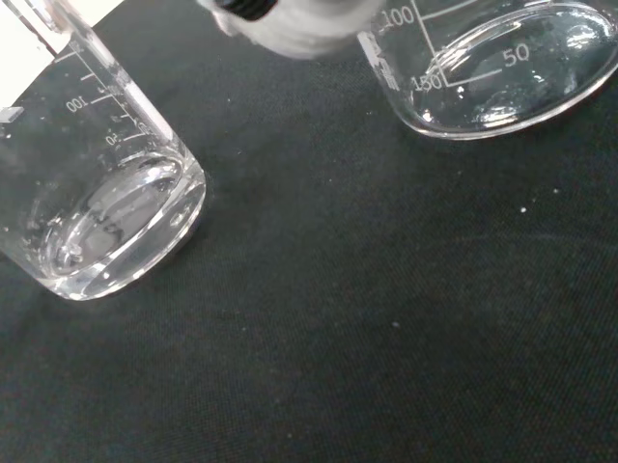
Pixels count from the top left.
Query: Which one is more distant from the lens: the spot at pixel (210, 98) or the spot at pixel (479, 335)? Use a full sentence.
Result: Comparing the spot at pixel (479, 335) and the spot at pixel (210, 98), the more distant object is the spot at pixel (210, 98).
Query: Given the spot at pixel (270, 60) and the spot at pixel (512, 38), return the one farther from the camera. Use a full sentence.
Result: Measured from the camera, the farther of the spot at pixel (270, 60) and the spot at pixel (512, 38) is the spot at pixel (270, 60).
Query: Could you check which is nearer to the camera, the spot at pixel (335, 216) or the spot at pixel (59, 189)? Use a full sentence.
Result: Of the spot at pixel (335, 216) and the spot at pixel (59, 189), nearest the camera position is the spot at pixel (335, 216).
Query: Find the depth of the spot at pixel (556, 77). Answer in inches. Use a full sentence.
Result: From the lens, the spot at pixel (556, 77) is about 5.7 in away.
